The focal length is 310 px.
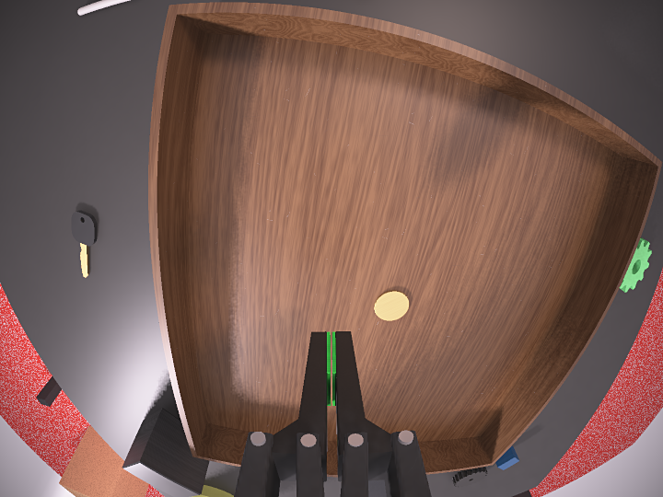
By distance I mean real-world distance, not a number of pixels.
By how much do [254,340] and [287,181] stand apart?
0.110 metres

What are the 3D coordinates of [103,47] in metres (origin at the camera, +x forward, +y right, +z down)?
(0.121, -0.137, -0.121)

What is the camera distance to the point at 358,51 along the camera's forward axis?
0.131 metres

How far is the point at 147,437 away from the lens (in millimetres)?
205

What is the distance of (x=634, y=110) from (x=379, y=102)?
8.37 inches

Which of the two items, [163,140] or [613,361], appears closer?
[163,140]

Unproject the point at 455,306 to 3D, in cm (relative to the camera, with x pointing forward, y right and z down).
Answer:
(19.2, 8.3, 3.8)

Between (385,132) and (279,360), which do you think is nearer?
(385,132)

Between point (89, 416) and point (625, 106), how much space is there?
618 mm

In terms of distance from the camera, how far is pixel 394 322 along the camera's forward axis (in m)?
0.195

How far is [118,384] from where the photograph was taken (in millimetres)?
227

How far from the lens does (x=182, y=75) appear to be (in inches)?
4.52

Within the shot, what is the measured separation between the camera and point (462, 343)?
0.677 ft

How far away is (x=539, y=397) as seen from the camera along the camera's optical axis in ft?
0.667

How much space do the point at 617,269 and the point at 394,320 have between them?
170 millimetres

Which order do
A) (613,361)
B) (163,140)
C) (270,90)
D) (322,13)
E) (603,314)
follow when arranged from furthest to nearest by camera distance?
(613,361) → (603,314) → (270,90) → (163,140) → (322,13)

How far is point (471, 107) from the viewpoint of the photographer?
143 mm
